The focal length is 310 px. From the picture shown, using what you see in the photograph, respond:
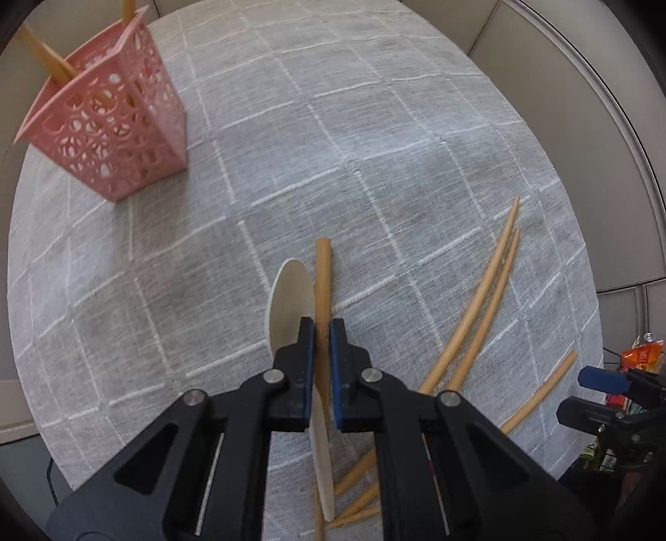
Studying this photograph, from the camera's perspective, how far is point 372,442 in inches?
4.53

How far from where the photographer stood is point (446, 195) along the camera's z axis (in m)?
0.143

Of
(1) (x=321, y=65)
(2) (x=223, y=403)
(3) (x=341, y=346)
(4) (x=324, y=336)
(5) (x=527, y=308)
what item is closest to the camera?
(2) (x=223, y=403)

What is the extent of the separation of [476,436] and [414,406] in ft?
0.065

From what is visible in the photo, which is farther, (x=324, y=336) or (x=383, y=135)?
(x=383, y=135)

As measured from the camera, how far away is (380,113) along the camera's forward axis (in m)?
0.156

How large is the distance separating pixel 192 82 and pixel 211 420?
0.764 feet

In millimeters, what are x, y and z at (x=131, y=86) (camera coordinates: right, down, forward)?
(-82, -77, 69)

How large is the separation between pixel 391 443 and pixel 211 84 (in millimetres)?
239

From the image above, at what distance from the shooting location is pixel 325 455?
10.4 cm

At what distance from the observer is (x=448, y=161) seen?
147 millimetres

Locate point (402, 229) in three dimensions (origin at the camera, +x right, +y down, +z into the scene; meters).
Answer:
(0.046, -0.018, 0.137)

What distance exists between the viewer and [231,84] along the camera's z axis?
0.158 meters

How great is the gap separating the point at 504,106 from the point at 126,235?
0.338 metres

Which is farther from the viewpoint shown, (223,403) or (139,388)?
(139,388)

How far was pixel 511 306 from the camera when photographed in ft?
0.438

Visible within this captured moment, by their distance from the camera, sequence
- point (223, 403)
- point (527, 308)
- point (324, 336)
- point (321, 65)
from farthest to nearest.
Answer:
point (321, 65) → point (527, 308) → point (324, 336) → point (223, 403)

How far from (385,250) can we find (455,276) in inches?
1.80

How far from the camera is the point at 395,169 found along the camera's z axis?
0.472 feet

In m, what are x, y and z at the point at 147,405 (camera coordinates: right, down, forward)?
(-0.100, 0.083, 0.109)

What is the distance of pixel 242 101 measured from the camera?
6.09 inches

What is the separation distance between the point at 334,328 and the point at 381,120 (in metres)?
0.141

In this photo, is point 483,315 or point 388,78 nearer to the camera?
point 483,315
